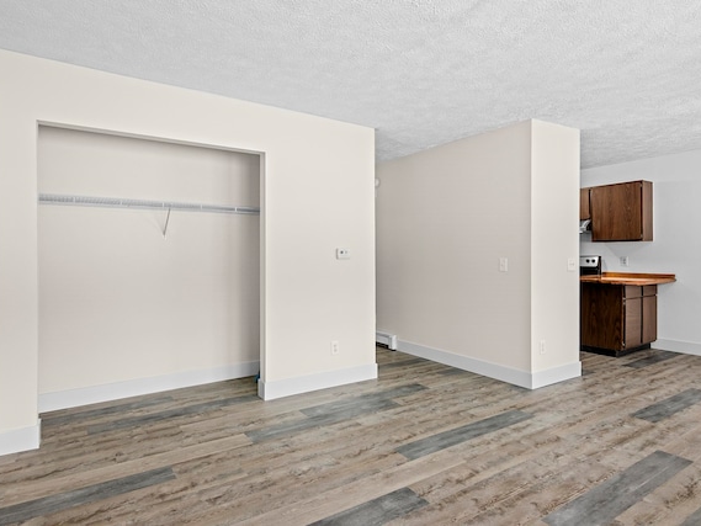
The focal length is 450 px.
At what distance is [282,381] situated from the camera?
3.81 meters

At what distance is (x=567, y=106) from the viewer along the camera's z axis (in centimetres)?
372

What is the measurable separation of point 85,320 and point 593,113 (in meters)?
4.57

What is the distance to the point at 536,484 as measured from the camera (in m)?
2.42

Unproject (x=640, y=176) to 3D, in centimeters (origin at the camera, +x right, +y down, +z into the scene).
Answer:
(377, -112, 597)

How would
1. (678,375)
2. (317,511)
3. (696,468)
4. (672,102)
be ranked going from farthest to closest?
1. (678,375)
2. (672,102)
3. (696,468)
4. (317,511)

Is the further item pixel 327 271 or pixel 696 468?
pixel 327 271

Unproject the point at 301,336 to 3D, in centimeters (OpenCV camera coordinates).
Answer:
(-43, 65, 393)

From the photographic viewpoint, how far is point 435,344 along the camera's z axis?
509 centimetres

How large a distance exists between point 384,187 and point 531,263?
228 cm

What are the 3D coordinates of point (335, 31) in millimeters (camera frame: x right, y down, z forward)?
(-83, -1267, 2466)

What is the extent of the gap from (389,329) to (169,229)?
3.02 metres

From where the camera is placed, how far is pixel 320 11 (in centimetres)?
227

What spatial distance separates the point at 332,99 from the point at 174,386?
9.18ft

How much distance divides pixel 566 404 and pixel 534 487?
1.50 m

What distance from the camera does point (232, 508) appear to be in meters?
2.17

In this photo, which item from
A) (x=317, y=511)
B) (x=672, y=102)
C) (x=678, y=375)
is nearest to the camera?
(x=317, y=511)

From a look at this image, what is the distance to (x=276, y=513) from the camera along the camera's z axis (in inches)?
84.0

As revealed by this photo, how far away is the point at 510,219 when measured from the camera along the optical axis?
430 cm

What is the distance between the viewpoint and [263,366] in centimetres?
378

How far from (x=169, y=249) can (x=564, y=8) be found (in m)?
3.35

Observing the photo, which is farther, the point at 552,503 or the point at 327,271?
the point at 327,271

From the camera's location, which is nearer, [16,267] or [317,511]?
[317,511]
